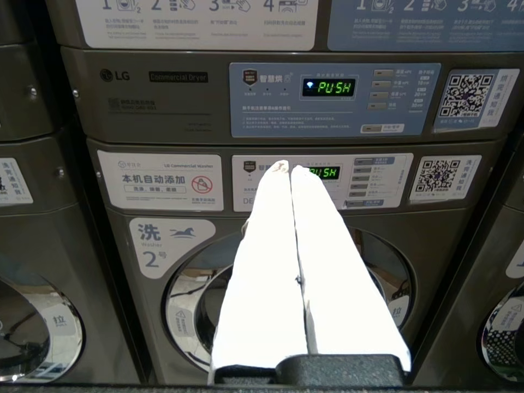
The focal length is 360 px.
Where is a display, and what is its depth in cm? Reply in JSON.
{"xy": [335, 87], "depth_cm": 47.4}
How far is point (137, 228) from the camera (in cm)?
61.1
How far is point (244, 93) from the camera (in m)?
0.472
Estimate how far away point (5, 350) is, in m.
0.816
